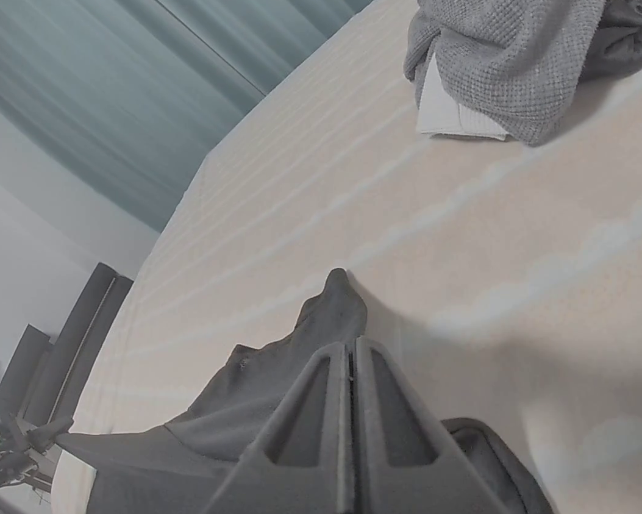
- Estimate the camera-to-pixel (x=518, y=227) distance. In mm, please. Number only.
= 152
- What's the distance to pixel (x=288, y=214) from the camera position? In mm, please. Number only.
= 385
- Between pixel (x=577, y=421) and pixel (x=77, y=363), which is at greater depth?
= pixel (x=77, y=363)
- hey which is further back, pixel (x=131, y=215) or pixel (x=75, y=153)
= pixel (x=131, y=215)
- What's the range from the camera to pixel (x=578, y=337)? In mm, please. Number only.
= 109
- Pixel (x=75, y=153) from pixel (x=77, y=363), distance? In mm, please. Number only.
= 1419
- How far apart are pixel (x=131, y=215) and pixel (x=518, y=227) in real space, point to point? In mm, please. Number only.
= 2868
